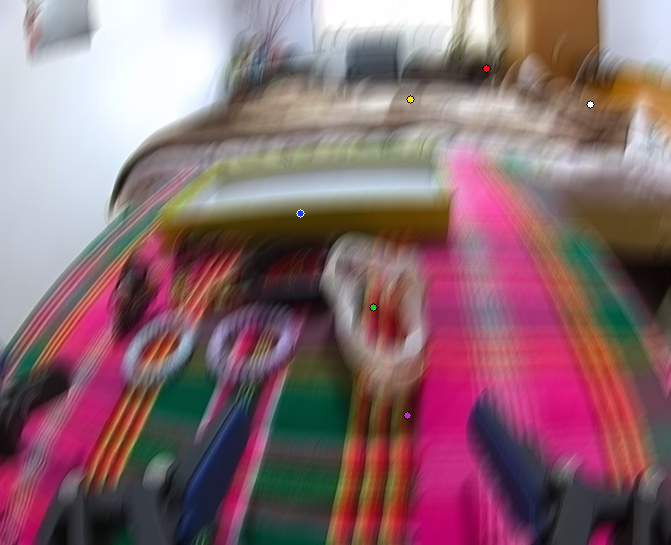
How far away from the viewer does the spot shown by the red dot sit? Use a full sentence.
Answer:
The z-distance from the camera to the spot shown by the red dot is 81.4 inches.
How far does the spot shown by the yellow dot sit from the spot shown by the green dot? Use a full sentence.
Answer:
distance from the spot shown by the green dot to the spot shown by the yellow dot is roughly 53.5 inches
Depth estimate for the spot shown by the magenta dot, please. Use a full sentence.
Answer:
The depth of the spot shown by the magenta dot is 5.5 inches.
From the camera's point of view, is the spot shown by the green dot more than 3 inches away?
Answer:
yes
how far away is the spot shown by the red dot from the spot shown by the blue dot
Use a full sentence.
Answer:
A straight line from the spot shown by the blue dot to the spot shown by the red dot would be 105.6 inches long.
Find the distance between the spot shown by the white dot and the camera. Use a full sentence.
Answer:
The spot shown by the white dot has a depth from the camera of 40.3 inches.
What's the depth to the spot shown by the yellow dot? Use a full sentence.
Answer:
The distance from the camera to the spot shown by the yellow dot is 50.3 inches.
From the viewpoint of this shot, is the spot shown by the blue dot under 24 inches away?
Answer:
yes
